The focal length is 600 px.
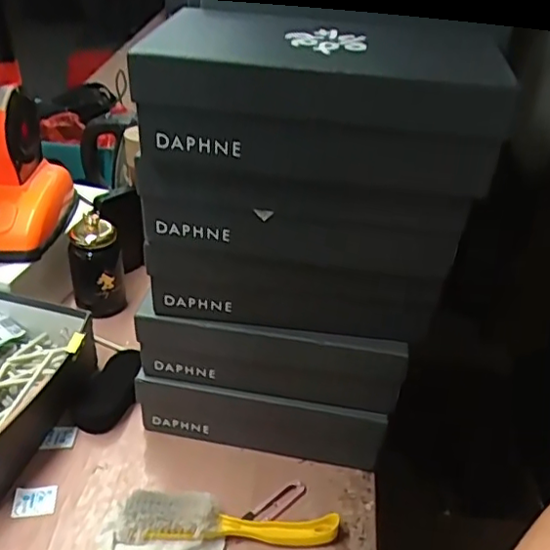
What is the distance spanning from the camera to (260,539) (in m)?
0.637

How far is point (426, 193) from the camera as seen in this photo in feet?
1.648

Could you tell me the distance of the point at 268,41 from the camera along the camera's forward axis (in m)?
0.519

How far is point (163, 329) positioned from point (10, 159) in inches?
14.74

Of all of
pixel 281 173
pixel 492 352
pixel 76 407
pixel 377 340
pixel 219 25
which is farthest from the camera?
pixel 492 352

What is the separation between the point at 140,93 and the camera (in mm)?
471

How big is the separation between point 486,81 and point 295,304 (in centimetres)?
27.3

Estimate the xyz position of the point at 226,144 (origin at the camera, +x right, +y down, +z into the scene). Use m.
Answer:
(-0.040, -0.107, 0.490)

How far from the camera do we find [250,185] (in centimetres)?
51.9

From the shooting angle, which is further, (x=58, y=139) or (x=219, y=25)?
(x=58, y=139)

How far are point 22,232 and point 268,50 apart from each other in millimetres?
476

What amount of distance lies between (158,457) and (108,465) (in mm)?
78

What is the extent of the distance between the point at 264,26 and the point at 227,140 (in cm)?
11.0

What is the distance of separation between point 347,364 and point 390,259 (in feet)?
0.448

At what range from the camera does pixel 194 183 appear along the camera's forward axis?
1.736ft

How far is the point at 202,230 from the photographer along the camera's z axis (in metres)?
0.564

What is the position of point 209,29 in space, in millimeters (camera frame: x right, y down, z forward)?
(-62, -232, 569)

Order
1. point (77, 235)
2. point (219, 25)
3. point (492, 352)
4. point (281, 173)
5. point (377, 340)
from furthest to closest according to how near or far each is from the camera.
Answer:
point (492, 352), point (77, 235), point (377, 340), point (219, 25), point (281, 173)

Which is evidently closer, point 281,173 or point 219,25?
point 281,173

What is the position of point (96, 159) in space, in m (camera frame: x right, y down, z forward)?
(-0.319, -0.206, 1.065)

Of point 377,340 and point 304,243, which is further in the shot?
point 377,340

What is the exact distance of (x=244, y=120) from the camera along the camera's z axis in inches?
18.73

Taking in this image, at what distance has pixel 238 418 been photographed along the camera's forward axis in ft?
2.345
